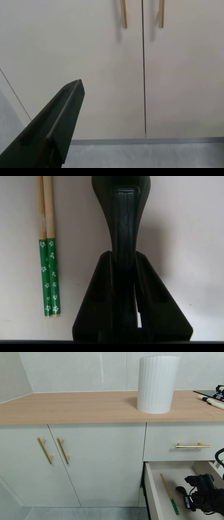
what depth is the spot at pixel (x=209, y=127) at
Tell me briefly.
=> Somewhere near 27.3 inches.
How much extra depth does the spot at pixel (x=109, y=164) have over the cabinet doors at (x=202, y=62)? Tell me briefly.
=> My estimate is 12.5 inches.
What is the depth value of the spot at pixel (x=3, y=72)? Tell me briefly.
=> Around 23.8 inches.
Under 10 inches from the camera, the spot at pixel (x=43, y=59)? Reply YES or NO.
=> NO
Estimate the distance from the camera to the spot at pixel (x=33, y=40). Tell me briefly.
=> Close to 20.8 inches.
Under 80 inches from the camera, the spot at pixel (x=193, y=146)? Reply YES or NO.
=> YES
